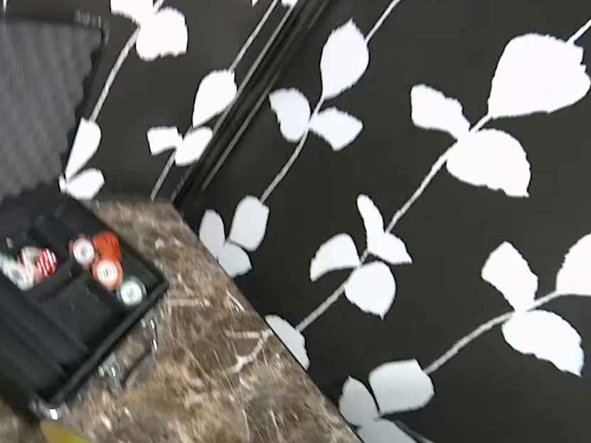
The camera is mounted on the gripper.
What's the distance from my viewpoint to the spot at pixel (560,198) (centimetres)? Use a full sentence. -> From the viewpoint of this photo, the spot at pixel (560,198) is 73.4 cm away.
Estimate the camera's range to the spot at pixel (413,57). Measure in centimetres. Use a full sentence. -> From where the picture was taken, the spot at pixel (413,57) is about 80.7 cm away.
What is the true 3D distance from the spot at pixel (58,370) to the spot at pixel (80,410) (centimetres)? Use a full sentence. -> The distance of the spot at pixel (58,370) from the spot at pixel (80,410) is about 4.7 cm.
